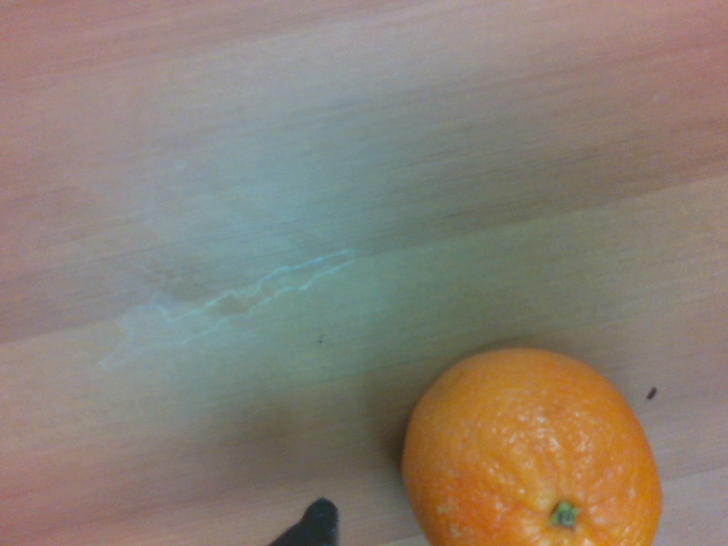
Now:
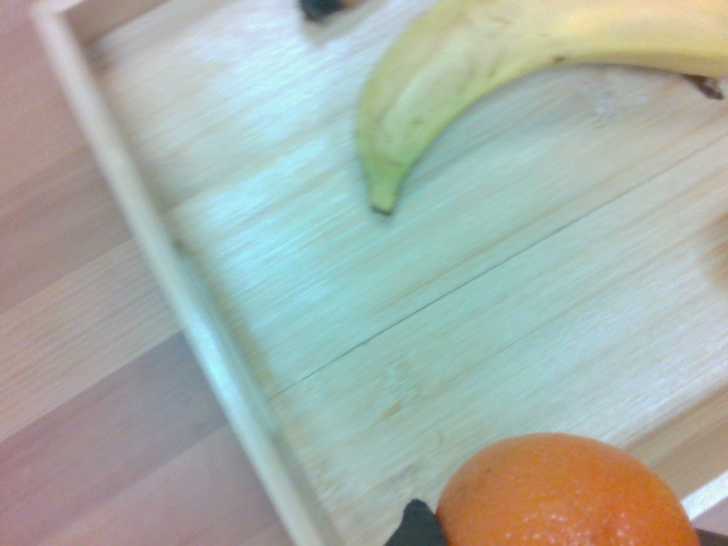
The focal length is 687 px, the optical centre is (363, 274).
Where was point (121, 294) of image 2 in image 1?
out of view
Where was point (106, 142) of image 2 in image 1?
out of view
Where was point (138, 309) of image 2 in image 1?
out of view
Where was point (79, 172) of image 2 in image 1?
out of view
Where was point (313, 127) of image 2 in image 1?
out of view
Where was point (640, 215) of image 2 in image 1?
out of view
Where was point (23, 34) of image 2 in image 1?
out of view
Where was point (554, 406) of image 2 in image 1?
out of view
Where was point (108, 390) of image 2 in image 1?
out of view
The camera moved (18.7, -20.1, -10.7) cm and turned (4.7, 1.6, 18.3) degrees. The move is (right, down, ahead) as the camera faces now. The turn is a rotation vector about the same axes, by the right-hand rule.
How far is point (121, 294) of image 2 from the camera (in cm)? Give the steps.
In image 1: out of view, so can't triangulate
Depth ≈ 26.9 cm
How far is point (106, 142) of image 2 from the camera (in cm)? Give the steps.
In image 1: out of view, so can't triangulate
Depth ≈ 24.8 cm
